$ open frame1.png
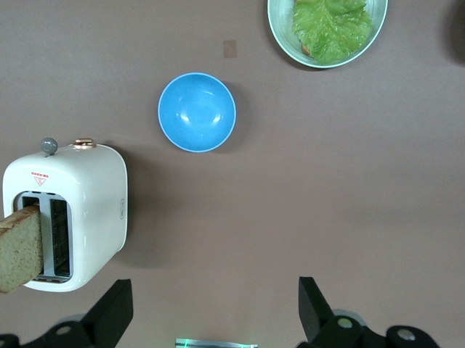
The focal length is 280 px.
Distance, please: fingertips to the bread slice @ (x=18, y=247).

roughly 379mm

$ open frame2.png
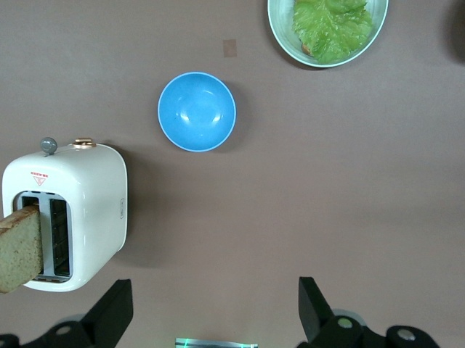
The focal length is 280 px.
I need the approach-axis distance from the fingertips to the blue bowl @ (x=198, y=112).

roughly 373mm

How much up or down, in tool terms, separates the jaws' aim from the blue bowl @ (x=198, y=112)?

150mm up

